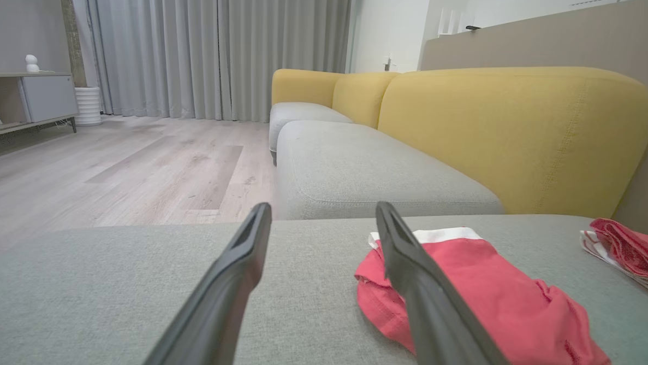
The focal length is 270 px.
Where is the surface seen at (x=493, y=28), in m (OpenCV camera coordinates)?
(0.758, -0.690, 1.189)

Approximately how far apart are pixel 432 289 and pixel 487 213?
2.324 feet

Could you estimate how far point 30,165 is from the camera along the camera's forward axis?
146.4 cm

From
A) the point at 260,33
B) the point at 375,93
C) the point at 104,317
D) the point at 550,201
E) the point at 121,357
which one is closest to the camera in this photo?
the point at 121,357

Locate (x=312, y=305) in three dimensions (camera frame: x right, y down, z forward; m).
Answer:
(-0.011, 0.112, 0.241)

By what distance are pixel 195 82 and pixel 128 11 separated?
3.184 ft

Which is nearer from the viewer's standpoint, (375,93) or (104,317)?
(104,317)

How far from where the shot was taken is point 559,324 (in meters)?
0.190

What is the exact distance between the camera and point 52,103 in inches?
75.74

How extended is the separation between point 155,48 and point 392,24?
263.5cm

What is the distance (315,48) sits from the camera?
3367 mm

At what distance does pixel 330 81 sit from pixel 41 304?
2703mm

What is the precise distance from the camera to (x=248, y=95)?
3.385 m

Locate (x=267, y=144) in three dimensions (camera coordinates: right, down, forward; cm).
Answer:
(-50.2, -33.9, 239.1)

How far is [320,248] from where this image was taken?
331mm

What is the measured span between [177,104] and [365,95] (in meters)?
2.541

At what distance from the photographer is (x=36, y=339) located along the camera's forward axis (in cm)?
19.0

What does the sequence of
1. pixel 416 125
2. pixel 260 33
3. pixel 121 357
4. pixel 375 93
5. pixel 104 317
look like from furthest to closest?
pixel 260 33
pixel 375 93
pixel 416 125
pixel 104 317
pixel 121 357

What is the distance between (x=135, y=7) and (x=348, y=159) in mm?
3498

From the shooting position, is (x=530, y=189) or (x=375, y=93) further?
(x=375, y=93)

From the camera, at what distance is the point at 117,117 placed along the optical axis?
9.859ft

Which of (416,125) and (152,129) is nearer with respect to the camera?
(416,125)

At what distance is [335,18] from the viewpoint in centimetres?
330.2
